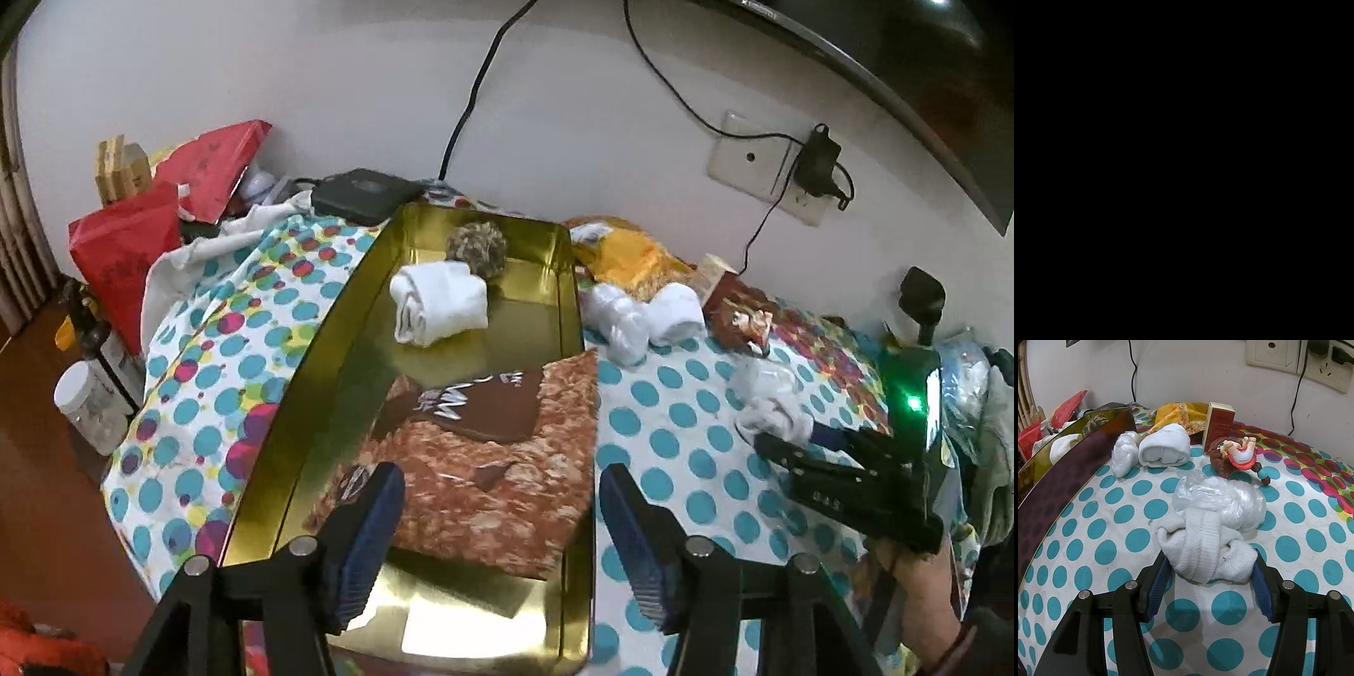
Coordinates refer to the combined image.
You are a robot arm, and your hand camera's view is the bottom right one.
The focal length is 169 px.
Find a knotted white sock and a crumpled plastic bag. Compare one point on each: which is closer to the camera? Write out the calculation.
Knotted white sock: pixel (1208, 551), depth: about 9.5 cm
Crumpled plastic bag: pixel (1224, 499), depth: about 11.8 cm
Depths: 9.5 < 11.8
Answer: knotted white sock
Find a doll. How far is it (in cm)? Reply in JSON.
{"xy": [1238, 455], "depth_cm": 14.7}
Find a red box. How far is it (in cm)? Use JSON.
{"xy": [1218, 425], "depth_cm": 17.9}
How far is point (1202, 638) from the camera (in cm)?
8.9
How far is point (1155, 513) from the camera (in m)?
0.155
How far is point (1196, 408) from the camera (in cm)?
24.9
